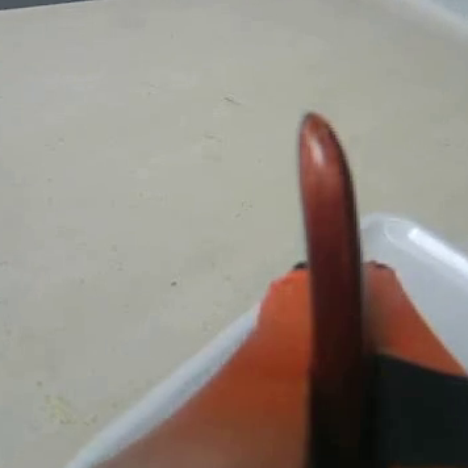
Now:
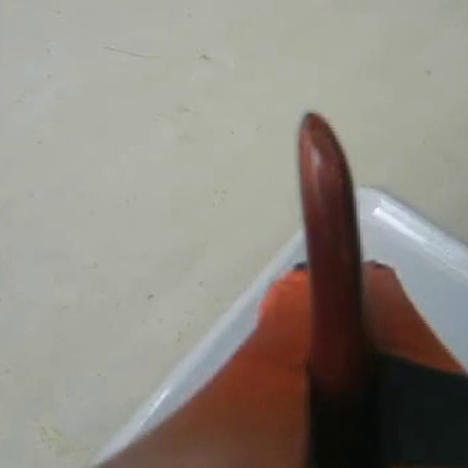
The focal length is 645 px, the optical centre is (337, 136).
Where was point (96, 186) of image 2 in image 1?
[119, 182]
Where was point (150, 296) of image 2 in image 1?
[172, 284]
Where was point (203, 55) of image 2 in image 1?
[229, 99]
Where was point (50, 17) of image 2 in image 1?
[82, 50]
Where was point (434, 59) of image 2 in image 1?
[450, 134]
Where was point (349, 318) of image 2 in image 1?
on the gripper
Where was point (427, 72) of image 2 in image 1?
[446, 142]
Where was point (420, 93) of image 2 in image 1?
[440, 157]
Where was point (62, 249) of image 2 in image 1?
[79, 230]
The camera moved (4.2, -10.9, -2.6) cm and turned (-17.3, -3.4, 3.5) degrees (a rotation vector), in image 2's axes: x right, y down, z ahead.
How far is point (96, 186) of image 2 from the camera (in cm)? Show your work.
In image 1: (119, 182)
Lens distortion: small
Corrected for the turn = (119, 182) rotated by (17.3, 3.4, -3.5) degrees = (154, -2)
Shift in y = -2 − 186 = -188 px
Pixels from centre = -2 − 136 = -138 px
Depth = (focal length × move down − pixels from centre × move ahead) / shift = (645 × (-10.9) − (-138) × (-2.6)) / (-188) = (-7030.5 − 358.8) / (-188) = -7389.3 / (-188) = 39.3 cm
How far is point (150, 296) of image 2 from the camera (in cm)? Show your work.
In image 1: (172, 284)
Lens distortion: small
Corrected for the turn = (172, 284) rotated by (17.3, 3.4, -3.5) degrees = (219, 94)
Shift in y = 94 − 296 = -202 px
Pixels from centre = 94 − 136 = -42 px
Depth = (focal length × move down − pixels from centre × move ahead) / shift = (645 × (-10.9) − (-42) × (-2.6)) / (-202) = (-7030.5 − 109.2) / (-202) = -7139.7 / (-202) = 35.3 cm
